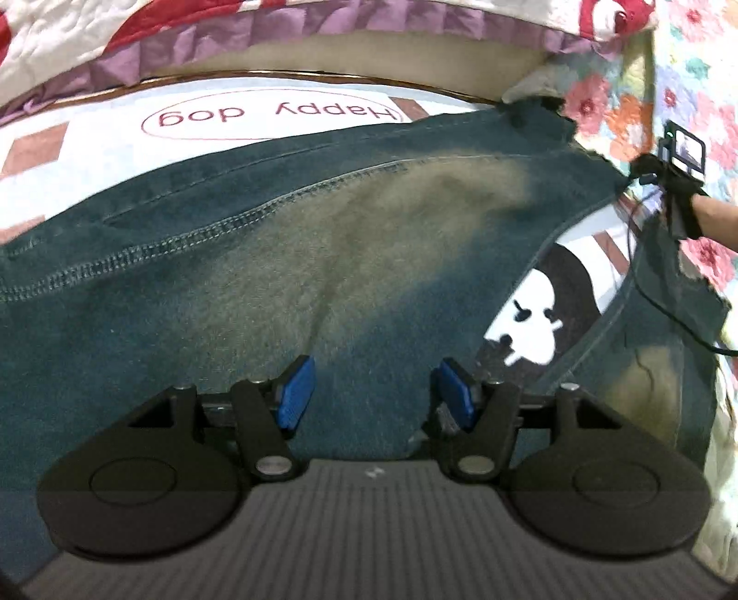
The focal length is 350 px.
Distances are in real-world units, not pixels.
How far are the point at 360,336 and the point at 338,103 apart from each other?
0.912 feet

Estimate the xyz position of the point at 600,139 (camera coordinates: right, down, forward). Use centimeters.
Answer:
(51.6, -32.9, 58.2)

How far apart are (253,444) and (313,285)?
4.41 inches

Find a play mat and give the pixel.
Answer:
[276, 111]

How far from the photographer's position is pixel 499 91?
50.3cm

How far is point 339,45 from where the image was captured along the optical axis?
332 millimetres

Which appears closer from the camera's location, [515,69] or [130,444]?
[130,444]

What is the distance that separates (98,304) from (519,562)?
0.179m

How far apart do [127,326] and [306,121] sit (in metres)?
0.243

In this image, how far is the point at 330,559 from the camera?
3.8cm

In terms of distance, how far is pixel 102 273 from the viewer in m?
0.132

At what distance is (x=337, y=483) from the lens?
0.056 m

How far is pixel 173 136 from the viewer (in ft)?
0.729

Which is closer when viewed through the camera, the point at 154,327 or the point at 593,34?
the point at 154,327

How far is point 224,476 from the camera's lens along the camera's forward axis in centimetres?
5.4

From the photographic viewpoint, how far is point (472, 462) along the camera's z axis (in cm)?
6.1

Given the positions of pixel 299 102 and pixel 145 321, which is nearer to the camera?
pixel 145 321

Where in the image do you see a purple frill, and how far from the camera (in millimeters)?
[276,33], 282 millimeters

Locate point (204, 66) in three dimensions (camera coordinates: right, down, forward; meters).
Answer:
(-0.174, -0.234, 0.277)
